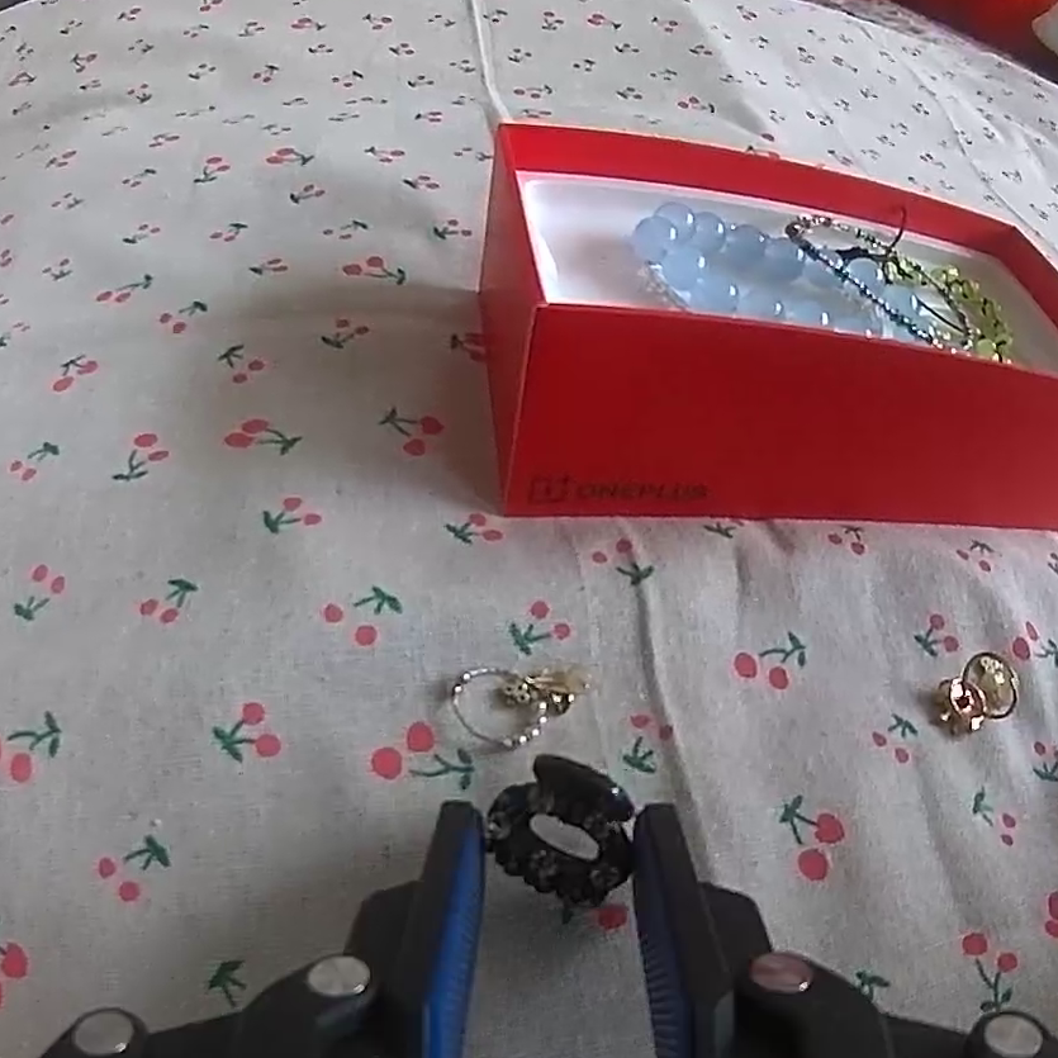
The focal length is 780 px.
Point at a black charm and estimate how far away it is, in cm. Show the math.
Position in the image: (575, 795)
Edge pixels: (538, 889), (591, 769)
Size in pixels = sqrt((591 - 538)^2 + (889 - 769)^2) = 131 px
Real size ≈ 2.0 cm
Distance = focal length * real size / size in pixels = 780 * 2.0 / 131 = 11.9 cm
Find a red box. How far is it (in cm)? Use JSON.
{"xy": [625, 411], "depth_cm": 15.1}
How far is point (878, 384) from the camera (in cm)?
15.0
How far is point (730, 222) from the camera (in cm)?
18.7
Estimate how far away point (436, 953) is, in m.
0.08
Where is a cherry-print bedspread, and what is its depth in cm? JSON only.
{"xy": [41, 560], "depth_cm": 14.5}
